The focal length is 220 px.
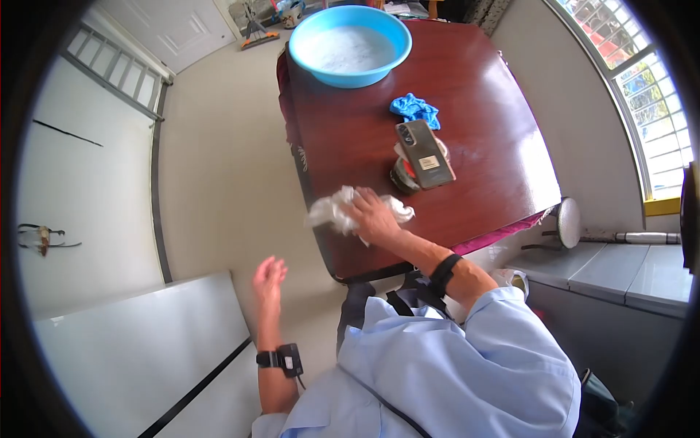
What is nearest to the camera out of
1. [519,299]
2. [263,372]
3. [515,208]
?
[519,299]

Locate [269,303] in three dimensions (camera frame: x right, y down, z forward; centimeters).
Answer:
(-18.4, 17.6, 41.4)

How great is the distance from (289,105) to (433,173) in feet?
1.60

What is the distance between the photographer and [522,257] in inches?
45.84

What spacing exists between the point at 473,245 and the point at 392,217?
282 mm

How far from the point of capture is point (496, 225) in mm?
579

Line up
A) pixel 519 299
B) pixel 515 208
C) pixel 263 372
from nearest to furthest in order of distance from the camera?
1. pixel 519 299
2. pixel 263 372
3. pixel 515 208

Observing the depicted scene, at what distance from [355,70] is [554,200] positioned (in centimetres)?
81.4

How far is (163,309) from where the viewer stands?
724mm

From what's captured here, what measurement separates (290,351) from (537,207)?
836 mm

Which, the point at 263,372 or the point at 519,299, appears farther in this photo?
the point at 263,372

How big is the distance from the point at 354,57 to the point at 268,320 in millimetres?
735

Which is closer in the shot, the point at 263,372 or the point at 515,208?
the point at 263,372

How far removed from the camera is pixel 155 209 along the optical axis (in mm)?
1223

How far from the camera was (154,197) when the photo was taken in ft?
4.04

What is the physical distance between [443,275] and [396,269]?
9.14 inches

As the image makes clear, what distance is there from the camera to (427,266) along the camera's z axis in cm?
42.1

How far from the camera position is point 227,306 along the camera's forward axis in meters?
1.10

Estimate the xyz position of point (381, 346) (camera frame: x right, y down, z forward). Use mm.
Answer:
(36, 202, 310)

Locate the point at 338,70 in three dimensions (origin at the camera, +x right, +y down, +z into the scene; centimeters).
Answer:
(-5.8, -42.7, 54.2)

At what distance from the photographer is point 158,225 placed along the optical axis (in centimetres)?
122.7

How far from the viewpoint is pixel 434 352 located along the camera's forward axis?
0.23 metres
